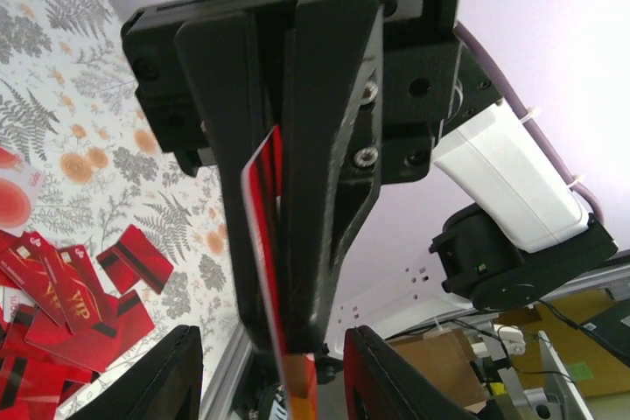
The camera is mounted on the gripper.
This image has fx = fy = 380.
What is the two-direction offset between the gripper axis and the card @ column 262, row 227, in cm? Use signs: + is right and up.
[-0.2, 4.0]
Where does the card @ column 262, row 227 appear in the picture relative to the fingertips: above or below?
above
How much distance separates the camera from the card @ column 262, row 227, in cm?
6.7
